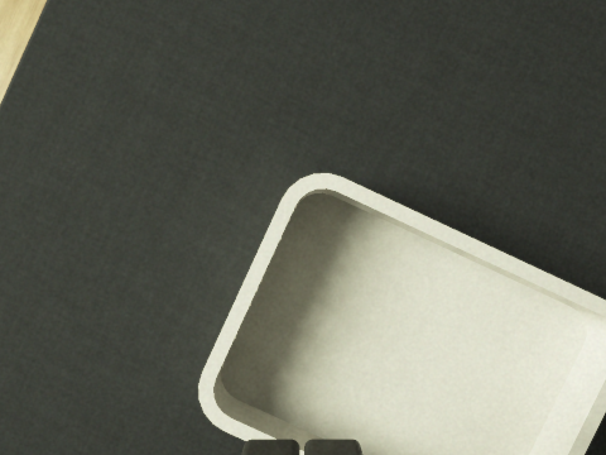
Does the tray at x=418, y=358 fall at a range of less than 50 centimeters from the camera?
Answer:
yes
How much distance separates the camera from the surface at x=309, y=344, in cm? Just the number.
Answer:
23.3
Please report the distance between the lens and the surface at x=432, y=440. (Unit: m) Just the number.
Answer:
0.234
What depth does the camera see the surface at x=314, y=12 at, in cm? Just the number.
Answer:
23.7
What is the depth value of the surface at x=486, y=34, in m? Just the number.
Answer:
0.238
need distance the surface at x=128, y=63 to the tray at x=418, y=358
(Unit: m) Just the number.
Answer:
0.150
